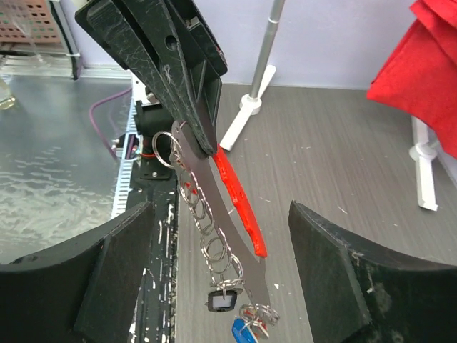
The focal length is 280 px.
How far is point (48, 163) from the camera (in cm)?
63.7
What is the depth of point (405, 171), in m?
0.72
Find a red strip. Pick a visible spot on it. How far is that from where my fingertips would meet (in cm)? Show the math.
Where the fingertips would meet: pixel (220, 208), depth ≈ 14.9 cm
Red strip: pixel (239, 204), depth ≈ 21.8 cm
Forward = object depth - fingertip depth = 21.8 - 14.9 = 6.9 cm
Right of the fingertips ≈ 1.4 cm
Down from the fingertips ≈ 0.5 cm
Straight-line distance = sqrt(forward^2 + right^2 + down^2) = sqrt(6.9^2 + 1.4^2 + 0.5^2) = 7.1 cm
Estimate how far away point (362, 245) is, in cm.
8.7
